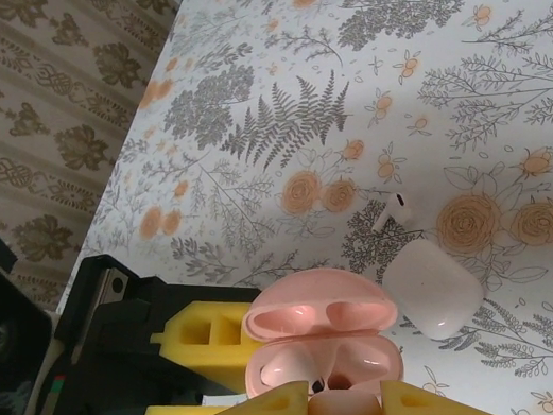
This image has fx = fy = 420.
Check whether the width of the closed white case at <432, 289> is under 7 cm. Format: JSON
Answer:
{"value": true}
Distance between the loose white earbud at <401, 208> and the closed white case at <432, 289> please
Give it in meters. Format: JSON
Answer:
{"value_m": 0.065}
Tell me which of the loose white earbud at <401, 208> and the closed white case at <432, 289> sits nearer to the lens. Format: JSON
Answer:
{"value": "closed white case"}
